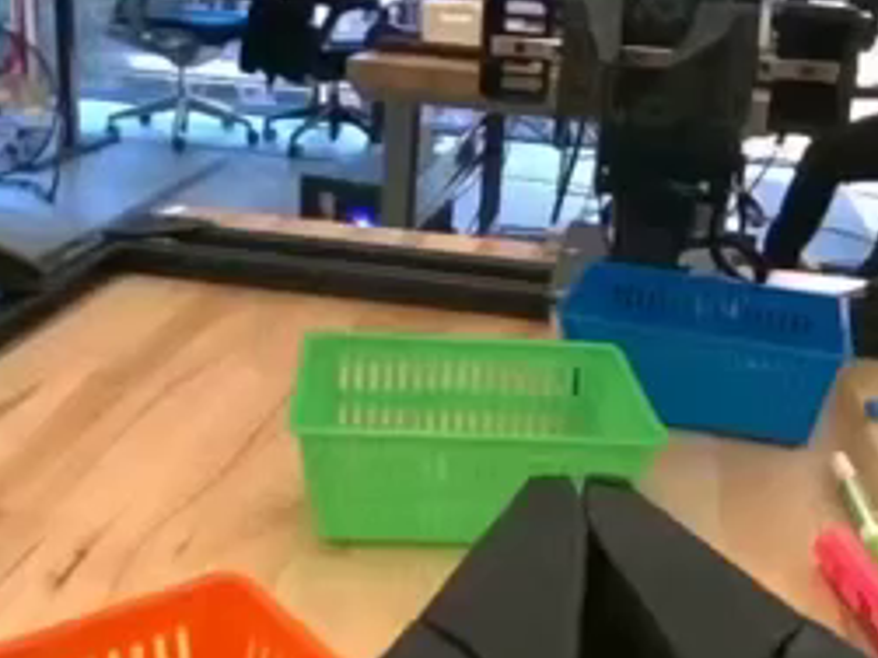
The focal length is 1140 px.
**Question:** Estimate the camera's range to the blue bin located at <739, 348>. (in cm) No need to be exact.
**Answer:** 58 cm.

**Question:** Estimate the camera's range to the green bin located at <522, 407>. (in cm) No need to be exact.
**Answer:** 55 cm.

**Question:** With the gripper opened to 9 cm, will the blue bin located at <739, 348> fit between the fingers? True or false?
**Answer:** False.

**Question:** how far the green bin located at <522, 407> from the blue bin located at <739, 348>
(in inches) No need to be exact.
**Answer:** 5 in.

